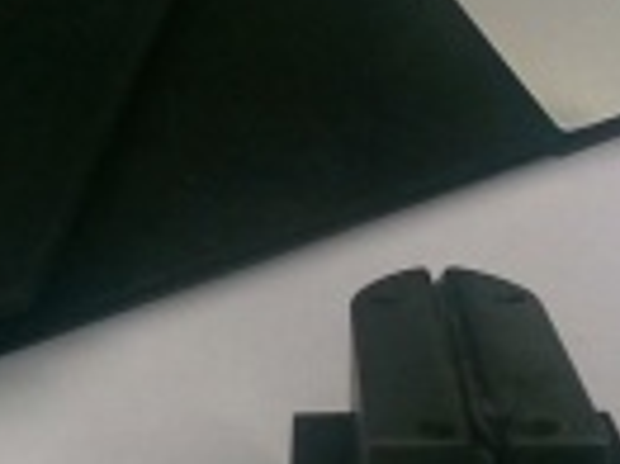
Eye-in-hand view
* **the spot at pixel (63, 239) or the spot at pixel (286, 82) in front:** the spot at pixel (63, 239)
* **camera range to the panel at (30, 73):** 0.157 metres
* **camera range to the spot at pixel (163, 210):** 0.148 metres
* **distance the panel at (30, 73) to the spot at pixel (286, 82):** 0.039 metres
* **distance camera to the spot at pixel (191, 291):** 0.145 metres
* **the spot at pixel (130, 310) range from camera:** 0.143 metres
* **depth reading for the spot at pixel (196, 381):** 0.137 metres
